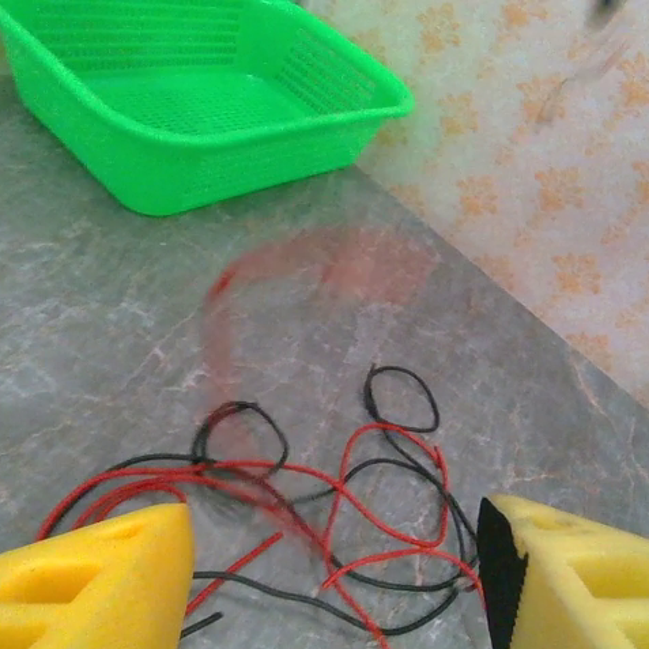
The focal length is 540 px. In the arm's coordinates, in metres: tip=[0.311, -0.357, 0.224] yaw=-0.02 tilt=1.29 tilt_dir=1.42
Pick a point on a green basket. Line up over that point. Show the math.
Green basket: at (244, 161)
Where the gripper would land: below the picture
Gap right in the picture ≈ -0.027 m
Gap up in the picture ≈ 0.366 m
Picture right, in the arm's axes = (cos(yaw), sin(yaw)) = (cos(-0.02), sin(-0.02)) = (1.000, -0.020)
Picture up, in the arm's axes = (-sin(yaw), cos(yaw)) = (0.020, 1.000)
Move = gap right · picture right + gap up · picture up = -0.027 · (1.000, -0.020) + 0.366 · (0.020, 1.000) = (-0.020, 0.367) m
New position = tip + move = (0.311, -0.357) + (-0.020, 0.367) = (0.291, 0.010) m
Distance to move = √((-0.020)² + 0.367²) = 0.368 m
Lined up already (within 0.02 m)? 0.368 ≥ 0.02, so no
